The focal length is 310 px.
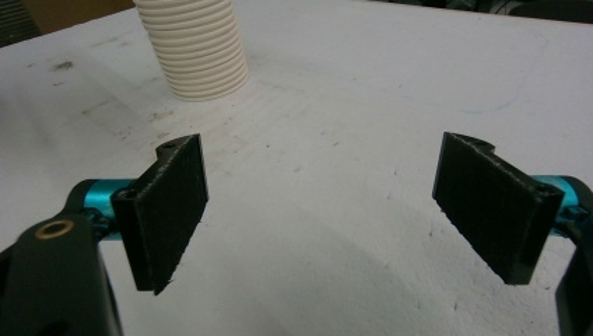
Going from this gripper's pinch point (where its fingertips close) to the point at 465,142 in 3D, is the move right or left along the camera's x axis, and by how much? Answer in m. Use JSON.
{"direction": "right", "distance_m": 0.043}

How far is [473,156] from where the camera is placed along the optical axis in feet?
0.288

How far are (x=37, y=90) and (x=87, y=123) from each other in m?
0.124

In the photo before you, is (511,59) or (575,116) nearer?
(575,116)

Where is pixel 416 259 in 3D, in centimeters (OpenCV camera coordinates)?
(5.1, 3.9, 13.0)

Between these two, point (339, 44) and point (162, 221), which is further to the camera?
point (339, 44)

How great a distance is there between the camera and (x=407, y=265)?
12.8 centimetres

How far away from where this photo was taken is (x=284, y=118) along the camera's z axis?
0.729 ft

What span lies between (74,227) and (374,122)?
0.180 metres

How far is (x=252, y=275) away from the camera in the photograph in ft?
0.436

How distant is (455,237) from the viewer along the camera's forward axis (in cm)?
13.6

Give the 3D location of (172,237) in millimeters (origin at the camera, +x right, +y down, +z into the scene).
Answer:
(-32, 18, 78)

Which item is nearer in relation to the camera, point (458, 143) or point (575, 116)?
point (458, 143)

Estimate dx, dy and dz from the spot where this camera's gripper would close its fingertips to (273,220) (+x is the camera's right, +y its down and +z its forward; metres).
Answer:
(-0.020, 0.020, 0.042)

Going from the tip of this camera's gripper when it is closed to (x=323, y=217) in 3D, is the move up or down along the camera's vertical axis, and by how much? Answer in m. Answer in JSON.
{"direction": "down", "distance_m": 0.018}

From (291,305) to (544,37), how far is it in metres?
0.325

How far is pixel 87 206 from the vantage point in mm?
74

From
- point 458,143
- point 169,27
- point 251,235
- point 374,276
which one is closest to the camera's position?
point 458,143

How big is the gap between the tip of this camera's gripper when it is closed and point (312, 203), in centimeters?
4.9

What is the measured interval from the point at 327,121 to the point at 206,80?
106 millimetres

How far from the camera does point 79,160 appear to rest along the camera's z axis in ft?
0.693

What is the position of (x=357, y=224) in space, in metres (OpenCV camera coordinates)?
(0.029, 0.027, 0.146)

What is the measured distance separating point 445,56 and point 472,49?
2.8cm

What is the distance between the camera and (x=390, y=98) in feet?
0.740

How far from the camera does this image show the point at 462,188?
94mm

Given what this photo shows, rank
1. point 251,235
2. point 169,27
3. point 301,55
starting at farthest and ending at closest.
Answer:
point 301,55, point 169,27, point 251,235

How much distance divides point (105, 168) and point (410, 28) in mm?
316
